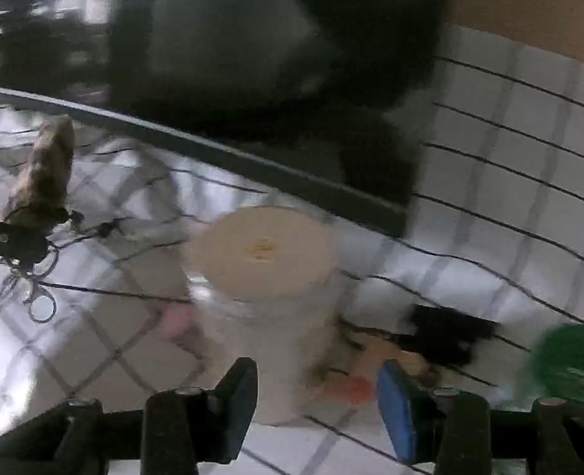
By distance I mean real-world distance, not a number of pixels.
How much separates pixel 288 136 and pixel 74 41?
0.784ft

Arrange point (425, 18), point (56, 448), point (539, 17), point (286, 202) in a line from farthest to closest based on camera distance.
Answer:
point (286, 202) > point (539, 17) > point (425, 18) > point (56, 448)

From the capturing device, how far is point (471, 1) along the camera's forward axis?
1.002ft

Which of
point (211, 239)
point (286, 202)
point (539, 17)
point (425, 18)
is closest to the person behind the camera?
point (425, 18)

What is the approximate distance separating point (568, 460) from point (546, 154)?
0.294 metres

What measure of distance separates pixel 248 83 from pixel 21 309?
0.208 m

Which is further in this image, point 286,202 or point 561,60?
point 286,202

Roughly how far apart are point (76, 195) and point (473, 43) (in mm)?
349

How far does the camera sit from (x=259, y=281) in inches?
8.47

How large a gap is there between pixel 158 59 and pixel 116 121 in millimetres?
85

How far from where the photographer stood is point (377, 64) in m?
0.227

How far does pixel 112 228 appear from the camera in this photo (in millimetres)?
340

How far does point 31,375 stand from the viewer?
0.254 meters

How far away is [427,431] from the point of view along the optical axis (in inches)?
3.48

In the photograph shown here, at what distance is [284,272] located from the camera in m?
0.219

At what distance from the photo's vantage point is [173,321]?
318 mm

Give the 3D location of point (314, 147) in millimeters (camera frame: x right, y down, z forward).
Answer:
(13, -51, 272)

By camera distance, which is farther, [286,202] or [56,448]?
[286,202]

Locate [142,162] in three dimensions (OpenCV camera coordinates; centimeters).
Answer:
(-14.3, -7.2, 44.3)

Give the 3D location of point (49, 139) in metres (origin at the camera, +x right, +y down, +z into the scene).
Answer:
(-0.165, -0.068, 0.293)

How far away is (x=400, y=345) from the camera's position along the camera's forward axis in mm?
292

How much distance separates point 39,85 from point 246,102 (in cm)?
28.0
